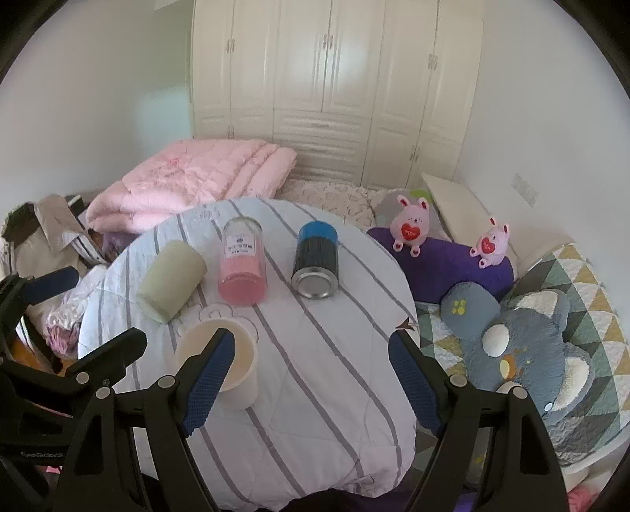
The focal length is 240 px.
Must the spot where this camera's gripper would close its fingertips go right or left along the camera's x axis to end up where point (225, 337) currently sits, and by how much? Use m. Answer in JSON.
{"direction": "left", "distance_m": 0.040}

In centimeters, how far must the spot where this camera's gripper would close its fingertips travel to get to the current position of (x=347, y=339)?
18.5

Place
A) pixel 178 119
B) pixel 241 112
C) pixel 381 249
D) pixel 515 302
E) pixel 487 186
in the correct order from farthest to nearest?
1. pixel 178 119
2. pixel 241 112
3. pixel 487 186
4. pixel 515 302
5. pixel 381 249

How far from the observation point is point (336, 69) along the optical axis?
4.401ft

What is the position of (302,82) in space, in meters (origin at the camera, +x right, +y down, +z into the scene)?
(-0.063, -1.441, 1.456)

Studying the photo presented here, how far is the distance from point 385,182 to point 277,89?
1199mm

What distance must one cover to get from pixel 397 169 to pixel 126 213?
6.321ft

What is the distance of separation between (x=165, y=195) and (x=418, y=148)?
1806 millimetres

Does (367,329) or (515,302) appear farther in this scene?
(515,302)

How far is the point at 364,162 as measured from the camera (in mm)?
1834

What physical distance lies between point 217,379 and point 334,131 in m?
1.992

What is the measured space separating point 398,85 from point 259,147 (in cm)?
114.7

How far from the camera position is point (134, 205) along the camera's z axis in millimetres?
862

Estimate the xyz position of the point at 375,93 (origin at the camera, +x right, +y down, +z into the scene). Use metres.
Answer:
(0.490, -1.328, 1.418)

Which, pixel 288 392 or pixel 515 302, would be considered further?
pixel 515 302

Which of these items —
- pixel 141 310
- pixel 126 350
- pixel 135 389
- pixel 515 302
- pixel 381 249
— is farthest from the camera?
pixel 515 302

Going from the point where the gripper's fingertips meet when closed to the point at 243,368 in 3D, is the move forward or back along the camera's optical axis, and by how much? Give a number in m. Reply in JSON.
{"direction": "forward", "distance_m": 0.053}

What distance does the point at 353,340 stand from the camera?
30.0 centimetres

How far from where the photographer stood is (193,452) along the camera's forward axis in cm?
17.9

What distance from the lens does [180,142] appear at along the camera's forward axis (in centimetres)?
143.4

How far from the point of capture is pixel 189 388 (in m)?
0.069

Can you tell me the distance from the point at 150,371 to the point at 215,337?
0.229 meters

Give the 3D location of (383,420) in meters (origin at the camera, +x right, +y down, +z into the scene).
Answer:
(0.081, 0.166, 0.225)

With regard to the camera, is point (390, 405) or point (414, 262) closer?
point (390, 405)

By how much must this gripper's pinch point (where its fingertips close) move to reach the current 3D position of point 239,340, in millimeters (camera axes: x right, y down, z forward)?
(-62, 23, 67)

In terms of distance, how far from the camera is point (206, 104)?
5.343ft

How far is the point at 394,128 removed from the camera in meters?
1.580
